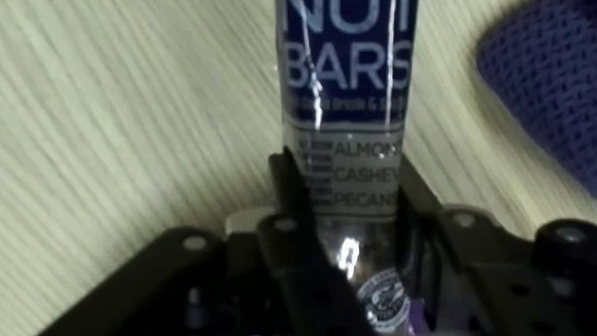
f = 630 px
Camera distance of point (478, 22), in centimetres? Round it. 23 centimetres
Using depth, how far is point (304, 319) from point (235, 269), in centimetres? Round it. 3 centimetres
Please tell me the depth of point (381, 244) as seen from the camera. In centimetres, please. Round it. 15 centimetres
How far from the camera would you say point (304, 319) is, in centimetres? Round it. 9 centimetres
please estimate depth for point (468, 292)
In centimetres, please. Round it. 11 centimetres
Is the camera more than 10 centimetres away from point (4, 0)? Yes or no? yes
